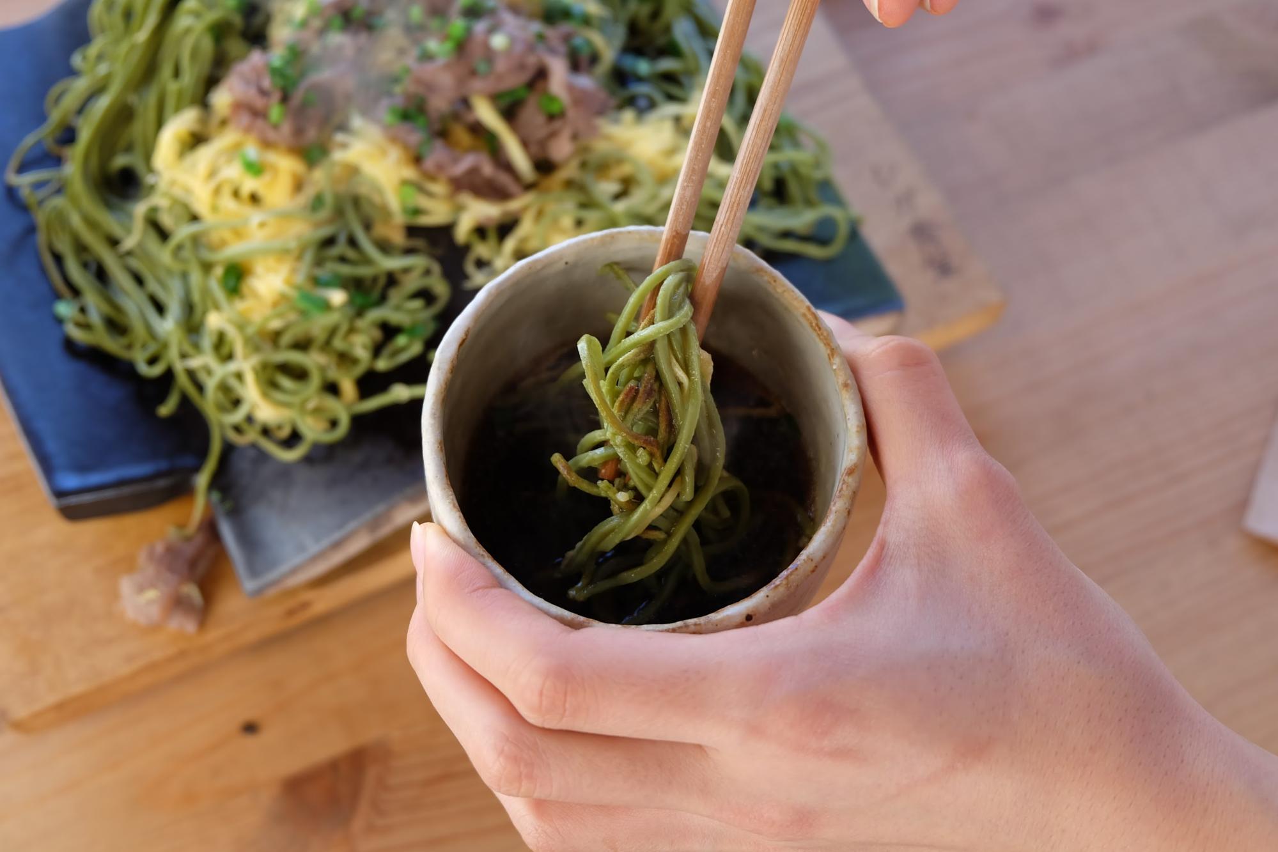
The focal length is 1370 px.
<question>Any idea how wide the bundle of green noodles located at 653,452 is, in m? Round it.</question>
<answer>0.03 m</answer>
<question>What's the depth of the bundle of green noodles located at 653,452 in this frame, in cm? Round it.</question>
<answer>24 cm</answer>
